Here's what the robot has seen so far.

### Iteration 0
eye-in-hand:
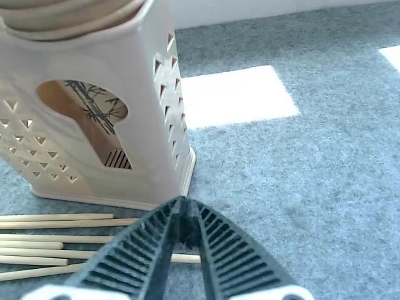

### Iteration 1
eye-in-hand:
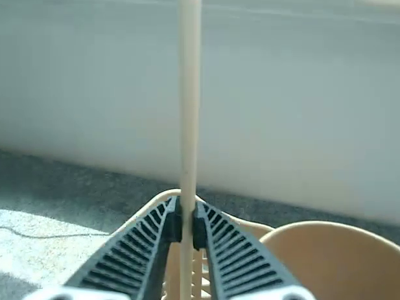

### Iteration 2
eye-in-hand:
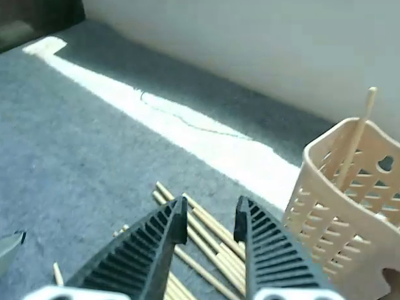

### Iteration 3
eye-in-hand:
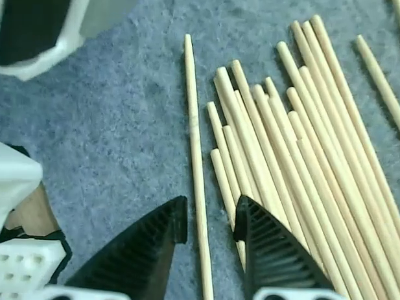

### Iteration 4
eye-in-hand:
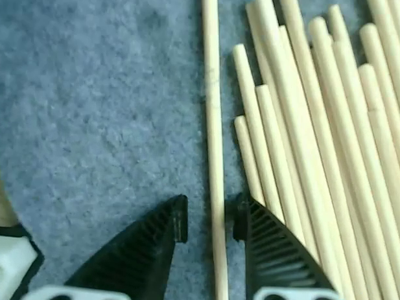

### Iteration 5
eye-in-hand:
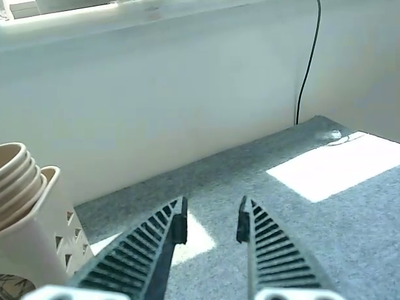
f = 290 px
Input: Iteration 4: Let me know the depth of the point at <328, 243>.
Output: ~11.7 cm
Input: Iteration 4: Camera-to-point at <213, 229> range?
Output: ~12.1 cm
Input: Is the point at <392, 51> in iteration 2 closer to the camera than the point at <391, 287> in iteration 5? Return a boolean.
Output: false
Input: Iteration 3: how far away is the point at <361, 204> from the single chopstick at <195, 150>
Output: ~9.8 cm
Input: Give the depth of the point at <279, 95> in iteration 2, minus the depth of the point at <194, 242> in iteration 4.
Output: 37.0 cm
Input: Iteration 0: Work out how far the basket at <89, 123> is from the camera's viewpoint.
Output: ~17.6 cm
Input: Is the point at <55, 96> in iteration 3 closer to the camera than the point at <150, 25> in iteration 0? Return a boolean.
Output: false
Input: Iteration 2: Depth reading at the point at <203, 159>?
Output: ~40.3 cm
